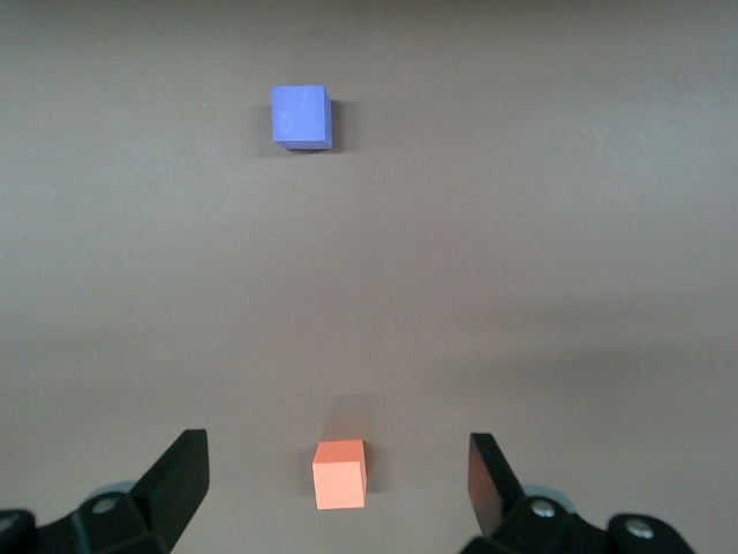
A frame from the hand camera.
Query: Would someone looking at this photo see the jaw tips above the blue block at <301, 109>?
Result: no
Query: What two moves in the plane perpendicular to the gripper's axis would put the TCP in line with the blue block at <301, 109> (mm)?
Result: left: 65 mm, then up: 210 mm
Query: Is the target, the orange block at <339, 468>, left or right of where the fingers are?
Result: left
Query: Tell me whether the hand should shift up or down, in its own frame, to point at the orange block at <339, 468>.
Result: down
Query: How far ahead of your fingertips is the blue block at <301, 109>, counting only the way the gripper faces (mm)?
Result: ~363 mm
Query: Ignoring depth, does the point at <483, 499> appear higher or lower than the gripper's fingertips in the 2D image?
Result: lower
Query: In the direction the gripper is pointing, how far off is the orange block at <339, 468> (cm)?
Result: ~37.6 cm
